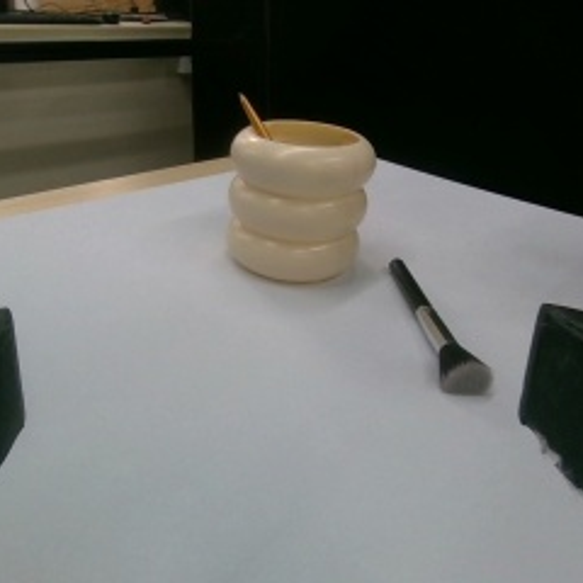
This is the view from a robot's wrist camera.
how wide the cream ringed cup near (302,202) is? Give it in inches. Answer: Approximately 3.8 inches
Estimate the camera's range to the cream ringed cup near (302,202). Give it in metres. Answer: Approximately 0.350 metres
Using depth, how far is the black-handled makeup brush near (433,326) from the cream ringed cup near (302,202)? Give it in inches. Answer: Approximately 4.5 inches
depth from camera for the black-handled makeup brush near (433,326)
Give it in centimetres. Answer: Approximately 32.1 centimetres
